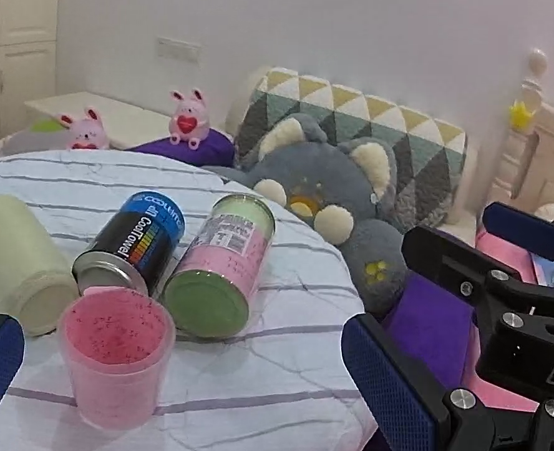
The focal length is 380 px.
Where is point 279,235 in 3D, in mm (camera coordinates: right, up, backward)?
(3, -12, -437)

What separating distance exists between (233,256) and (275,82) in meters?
0.978

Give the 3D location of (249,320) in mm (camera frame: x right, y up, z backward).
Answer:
(-21, -79, -313)

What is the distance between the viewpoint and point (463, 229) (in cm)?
95.5

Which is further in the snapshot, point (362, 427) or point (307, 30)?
point (307, 30)

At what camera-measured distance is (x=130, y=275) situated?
254 millimetres

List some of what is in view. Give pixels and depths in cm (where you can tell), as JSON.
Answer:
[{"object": "pale green cup", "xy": [14, 264], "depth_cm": 21.7}, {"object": "grey plush toy", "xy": [338, 202], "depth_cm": 90.9}, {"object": "pink translucent cup", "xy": [117, 357]}]

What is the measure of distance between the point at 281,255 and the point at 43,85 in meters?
2.136

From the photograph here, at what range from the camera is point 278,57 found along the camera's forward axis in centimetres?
125.3

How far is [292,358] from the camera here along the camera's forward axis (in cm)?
28.2

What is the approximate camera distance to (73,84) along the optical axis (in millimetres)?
1822

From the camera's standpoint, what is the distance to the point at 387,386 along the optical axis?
3.51 inches

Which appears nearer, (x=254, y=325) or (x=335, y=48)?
(x=254, y=325)

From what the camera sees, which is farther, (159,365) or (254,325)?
(254,325)

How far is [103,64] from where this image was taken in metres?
1.664

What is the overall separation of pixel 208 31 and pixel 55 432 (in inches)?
57.32

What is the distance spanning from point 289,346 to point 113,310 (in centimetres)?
14.0

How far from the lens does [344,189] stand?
0.913 meters
